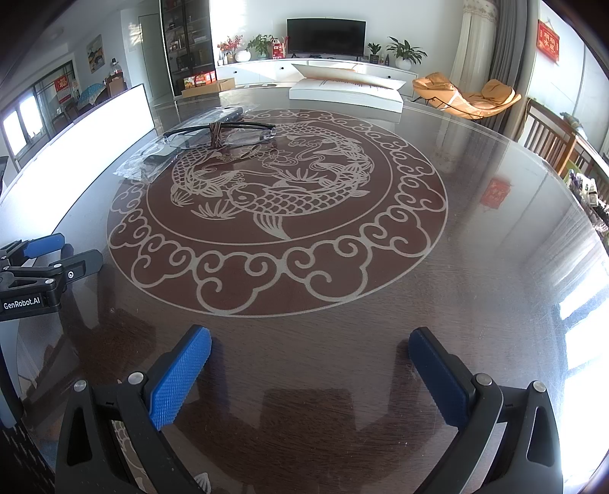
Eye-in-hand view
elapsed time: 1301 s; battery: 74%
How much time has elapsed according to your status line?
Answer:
The elapsed time is 1301 s.
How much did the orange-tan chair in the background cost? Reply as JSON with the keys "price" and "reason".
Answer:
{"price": null, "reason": "I can't tell the price of the chair from a photo."}
Camera distance of pixel (439, 413)?
Answer:
~93 mm
Measured from the camera, is the spot at (495, 266) farther than pixel (150, 346)?
Answer:
Yes
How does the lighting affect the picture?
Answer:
Bright daylight leaves some areas washed out and casts glare on the glossy tabletop.
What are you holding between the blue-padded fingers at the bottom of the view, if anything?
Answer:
Nothing
Estimate how far pixel (353, 376) lies from the spot at (495, 266) in the physical scene.
Answer:
~150 mm
Give the depth of pixel (378, 97) relative to the camera.
Answer:
~348 mm
